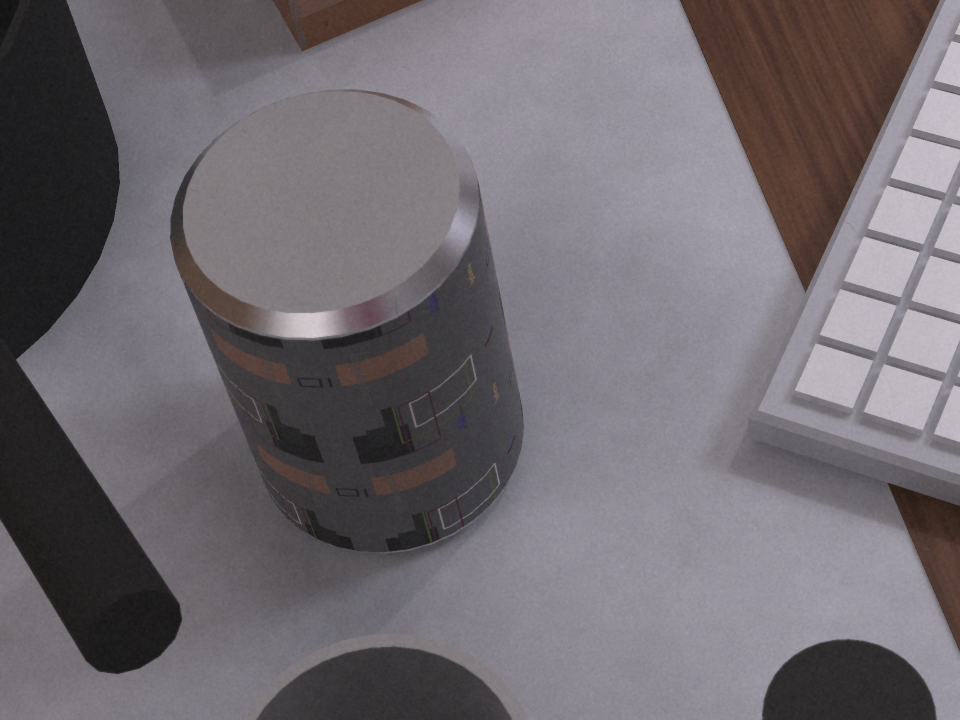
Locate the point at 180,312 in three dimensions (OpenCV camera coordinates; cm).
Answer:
(-8.8, -1.4, 62.4)

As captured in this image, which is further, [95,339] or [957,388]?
[95,339]

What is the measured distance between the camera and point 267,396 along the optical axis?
51.0 cm

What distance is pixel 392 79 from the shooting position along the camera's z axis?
0.665 metres

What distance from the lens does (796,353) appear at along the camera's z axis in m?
0.572

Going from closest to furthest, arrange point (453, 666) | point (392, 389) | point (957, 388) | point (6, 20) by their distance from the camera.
point (453, 666) < point (392, 389) < point (957, 388) < point (6, 20)

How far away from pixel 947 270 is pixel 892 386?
41 mm

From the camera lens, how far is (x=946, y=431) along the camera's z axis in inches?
21.65

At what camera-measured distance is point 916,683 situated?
373mm

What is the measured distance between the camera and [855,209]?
597 millimetres

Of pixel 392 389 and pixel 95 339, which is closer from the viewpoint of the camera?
pixel 392 389

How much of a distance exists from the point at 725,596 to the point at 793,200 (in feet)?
0.426

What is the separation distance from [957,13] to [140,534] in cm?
28.3

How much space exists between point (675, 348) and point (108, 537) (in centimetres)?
20.7

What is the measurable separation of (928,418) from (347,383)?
15.9cm

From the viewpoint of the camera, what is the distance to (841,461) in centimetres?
56.2

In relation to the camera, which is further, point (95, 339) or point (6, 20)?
point (6, 20)

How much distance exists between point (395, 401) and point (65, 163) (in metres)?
0.152

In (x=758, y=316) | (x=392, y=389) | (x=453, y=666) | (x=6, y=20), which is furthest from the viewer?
(x=6, y=20)

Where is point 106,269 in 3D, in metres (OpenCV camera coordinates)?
(-0.112, -0.027, 0.636)

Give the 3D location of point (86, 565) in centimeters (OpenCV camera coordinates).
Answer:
(-8.1, 4.2, 43.6)

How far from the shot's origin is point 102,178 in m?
0.635

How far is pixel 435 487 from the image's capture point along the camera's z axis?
545 millimetres
